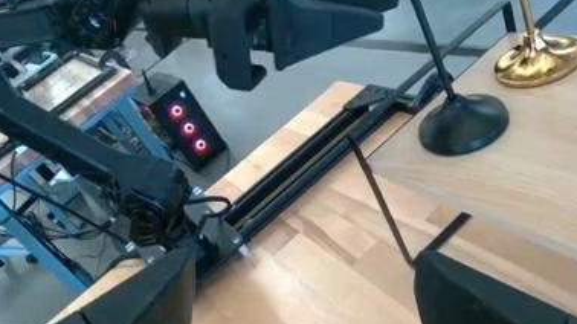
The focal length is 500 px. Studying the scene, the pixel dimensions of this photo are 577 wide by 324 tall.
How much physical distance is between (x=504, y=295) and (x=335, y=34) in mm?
306

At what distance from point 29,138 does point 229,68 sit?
0.345 m

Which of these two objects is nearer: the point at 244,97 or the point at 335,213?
the point at 335,213

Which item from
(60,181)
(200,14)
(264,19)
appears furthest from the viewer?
(60,181)

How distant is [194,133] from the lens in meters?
2.693

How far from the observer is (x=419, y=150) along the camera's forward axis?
0.417 metres

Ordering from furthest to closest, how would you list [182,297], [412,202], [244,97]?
[244,97], [412,202], [182,297]

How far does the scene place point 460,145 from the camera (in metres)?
0.389

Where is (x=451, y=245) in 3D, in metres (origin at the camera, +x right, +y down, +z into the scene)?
(0.166, 0.086, 0.512)

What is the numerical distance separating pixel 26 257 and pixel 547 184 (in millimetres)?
3225

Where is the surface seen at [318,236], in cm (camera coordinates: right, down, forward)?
(3.7, 9.3, 61.9)

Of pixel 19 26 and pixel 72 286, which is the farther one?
pixel 72 286

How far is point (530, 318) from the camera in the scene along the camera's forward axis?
73mm

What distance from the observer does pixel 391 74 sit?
8.634 feet

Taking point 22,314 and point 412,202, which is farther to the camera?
point 22,314

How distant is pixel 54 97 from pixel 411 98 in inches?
67.98

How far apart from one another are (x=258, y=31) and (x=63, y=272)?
1805 mm

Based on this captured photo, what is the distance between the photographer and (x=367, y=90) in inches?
31.27

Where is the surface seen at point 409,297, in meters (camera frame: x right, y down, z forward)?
(0.119, 0.133, 0.487)

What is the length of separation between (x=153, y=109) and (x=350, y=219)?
2.121 m

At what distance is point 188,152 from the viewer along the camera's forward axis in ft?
8.874

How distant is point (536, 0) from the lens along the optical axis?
2.487 metres

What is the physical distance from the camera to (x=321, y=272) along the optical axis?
1.861 feet
